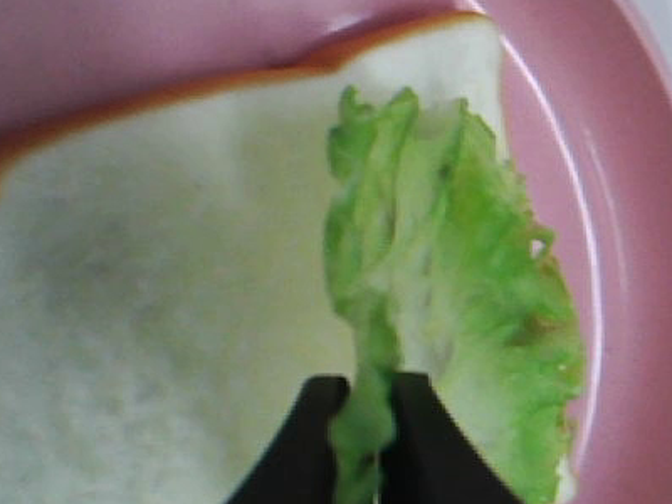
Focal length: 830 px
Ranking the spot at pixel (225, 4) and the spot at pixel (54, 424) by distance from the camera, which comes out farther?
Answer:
spot at pixel (225, 4)
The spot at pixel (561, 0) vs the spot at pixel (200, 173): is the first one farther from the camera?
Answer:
Yes
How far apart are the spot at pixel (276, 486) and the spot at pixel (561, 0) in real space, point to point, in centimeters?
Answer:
11.9
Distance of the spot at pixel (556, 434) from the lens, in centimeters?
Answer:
17.4
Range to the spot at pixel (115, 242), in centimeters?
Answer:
13.0
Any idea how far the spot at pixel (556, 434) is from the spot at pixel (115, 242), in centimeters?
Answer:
10.0
